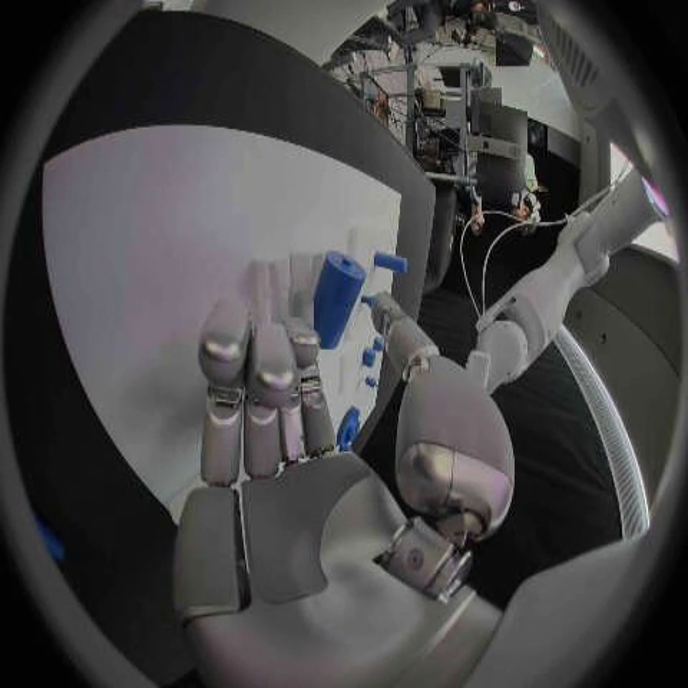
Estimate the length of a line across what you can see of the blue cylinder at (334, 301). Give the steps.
Real size ~ 3.1 cm
Edges: (314, 295), (353, 307)
Size in pixels = sqrt((353 - 314)**2 + (307 - 295)**2) = 41 px
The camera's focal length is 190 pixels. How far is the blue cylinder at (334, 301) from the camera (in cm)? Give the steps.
Distance from the camera = focal length * real size / size in pixels = 190 * 3.1 / 41 = 14.4 cm
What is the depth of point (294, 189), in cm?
12.1
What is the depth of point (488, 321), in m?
0.28
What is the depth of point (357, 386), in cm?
32.7
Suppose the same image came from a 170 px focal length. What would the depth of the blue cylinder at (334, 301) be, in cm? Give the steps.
Distance from the camera = focal length * real size / size in pixels = 170 * 3.1 / 41 = 12.9 cm
